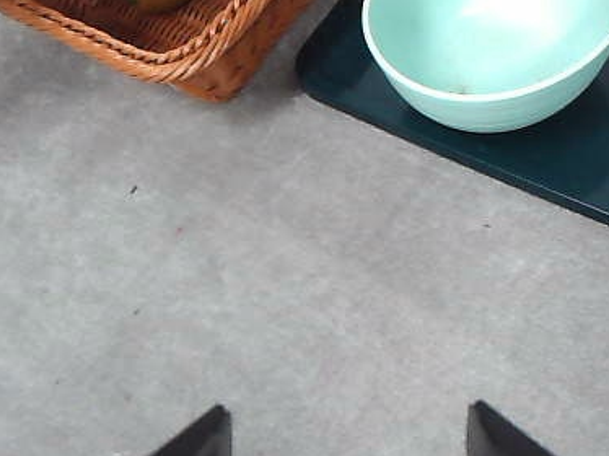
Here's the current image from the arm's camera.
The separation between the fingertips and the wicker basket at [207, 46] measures 0.28 meters.
